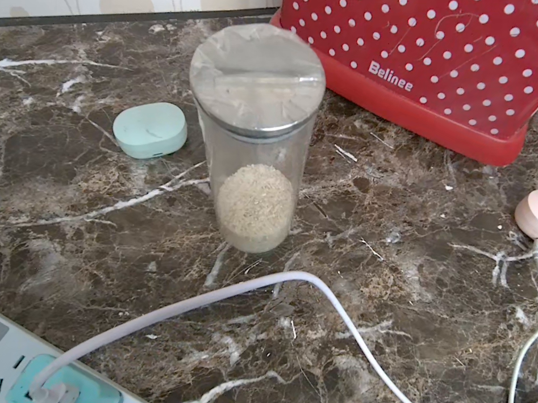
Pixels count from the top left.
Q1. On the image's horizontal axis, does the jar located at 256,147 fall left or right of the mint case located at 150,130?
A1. right

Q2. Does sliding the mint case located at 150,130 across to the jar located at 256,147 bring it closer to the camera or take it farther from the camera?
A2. closer

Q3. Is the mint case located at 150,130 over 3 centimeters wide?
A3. yes

